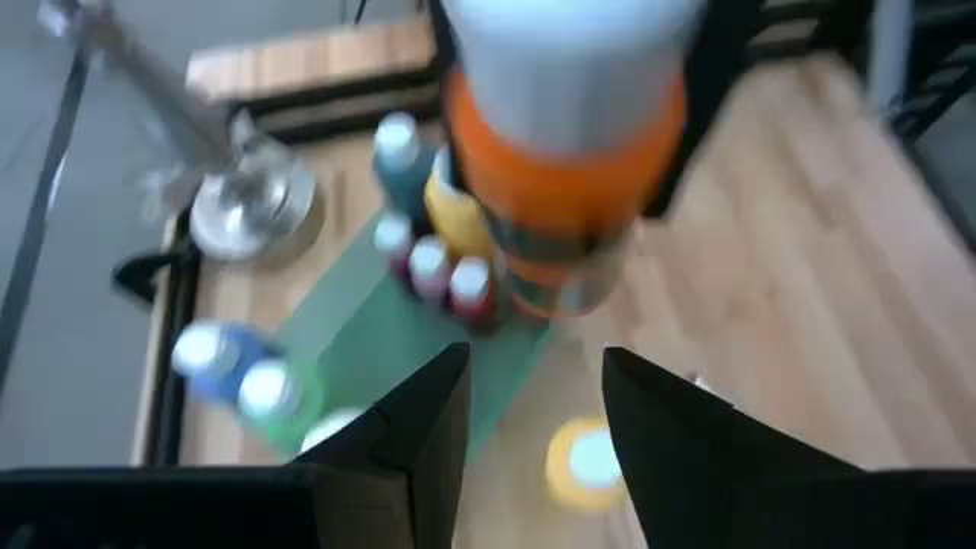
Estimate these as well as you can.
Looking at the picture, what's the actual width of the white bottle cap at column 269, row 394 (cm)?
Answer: About 3.1 centimetres across.
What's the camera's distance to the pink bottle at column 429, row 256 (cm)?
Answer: Roughly 37.2 centimetres from the viewpoint.
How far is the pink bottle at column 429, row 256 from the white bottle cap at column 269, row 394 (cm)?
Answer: About 15.0 centimetres, straight-line.
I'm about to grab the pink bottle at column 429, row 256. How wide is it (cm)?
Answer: Roughly 2.9 centimetres.
